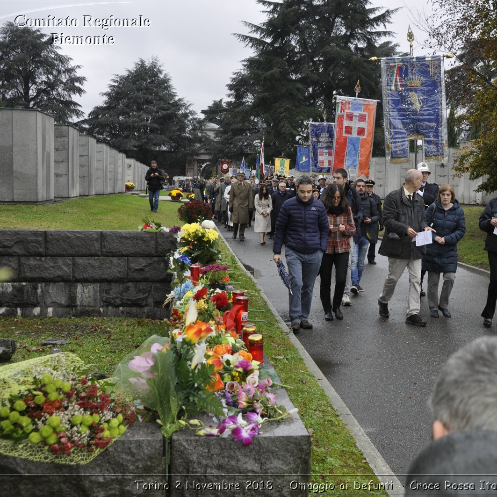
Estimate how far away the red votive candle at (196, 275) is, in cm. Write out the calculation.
Edge pixels: (195, 263), (195, 285)
Actual size: about 23.8 cm
Apparent size = 285 - 263 = 22 px
Focal length: about 620 px
Distance from the camera = focal length * actual size / apparent size = 620 * 23.8 / 22 = 670.7 cm
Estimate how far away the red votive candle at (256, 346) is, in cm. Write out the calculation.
Edge pixels: (260, 334), (260, 364)
Actual size: about 21.6 cm
Apparent size = 364 - 334 = 30 px
Distance from the camera = focal length * actual size / apparent size = 620 * 21.6 / 30 = 446.4 cm
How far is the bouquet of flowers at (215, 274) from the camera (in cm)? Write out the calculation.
Edge pixels: (200, 276), (229, 276)
Actual size: about 30.8 cm
Apparent size = 229 - 200 = 29 px
Distance from the camera = focal length * actual size / apparent size = 620 * 30.8 / 29 = 658.5 cm
